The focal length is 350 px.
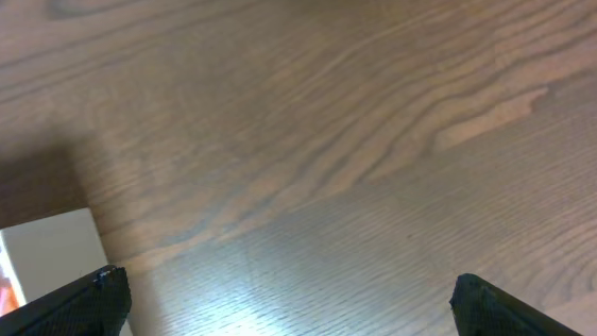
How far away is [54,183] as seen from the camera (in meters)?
0.315

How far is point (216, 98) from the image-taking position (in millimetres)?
318

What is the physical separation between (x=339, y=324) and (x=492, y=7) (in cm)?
32.9

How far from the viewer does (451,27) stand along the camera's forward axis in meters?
0.324

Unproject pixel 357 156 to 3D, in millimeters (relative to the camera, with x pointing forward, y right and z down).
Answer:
(323, 55, -10)

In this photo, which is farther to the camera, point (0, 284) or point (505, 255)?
point (505, 255)

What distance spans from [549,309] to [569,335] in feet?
1.123

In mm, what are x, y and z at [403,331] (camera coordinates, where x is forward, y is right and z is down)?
(327, 99, 155)

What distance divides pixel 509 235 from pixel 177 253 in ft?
1.026

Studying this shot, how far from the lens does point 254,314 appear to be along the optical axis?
1.058 ft

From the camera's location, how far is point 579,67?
328mm

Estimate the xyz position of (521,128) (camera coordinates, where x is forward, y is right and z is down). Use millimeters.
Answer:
(327, 208, -37)

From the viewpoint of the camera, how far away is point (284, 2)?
12.54 inches

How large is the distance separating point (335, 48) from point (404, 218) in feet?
0.560

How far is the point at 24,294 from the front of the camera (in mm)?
216

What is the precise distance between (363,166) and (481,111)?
0.400ft

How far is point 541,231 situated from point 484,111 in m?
0.125

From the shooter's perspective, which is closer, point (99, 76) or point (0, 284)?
point (0, 284)

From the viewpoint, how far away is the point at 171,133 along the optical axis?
0.317 metres

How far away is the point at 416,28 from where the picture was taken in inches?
12.71
